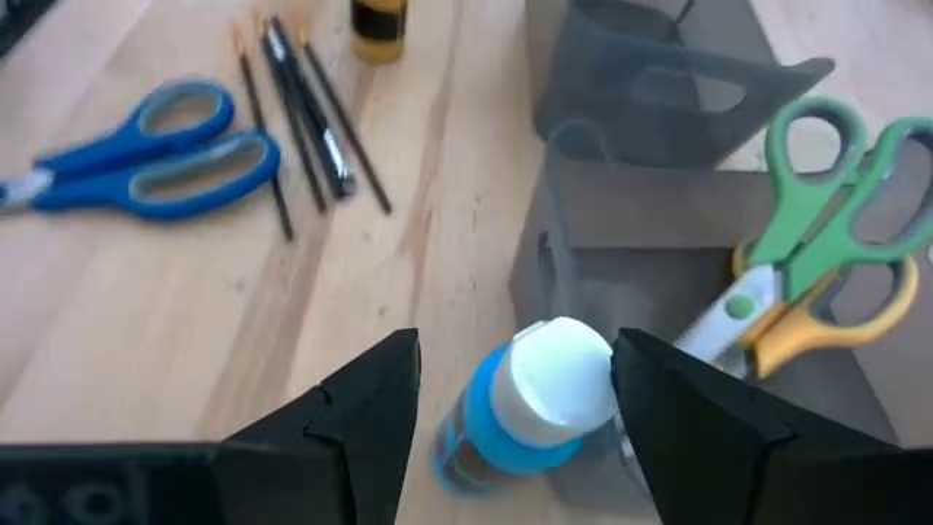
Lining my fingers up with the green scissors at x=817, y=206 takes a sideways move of 5.5 inches right.
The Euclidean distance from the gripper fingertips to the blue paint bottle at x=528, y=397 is 0.5 inches.
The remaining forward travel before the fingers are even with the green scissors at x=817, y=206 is 4.1 inches.
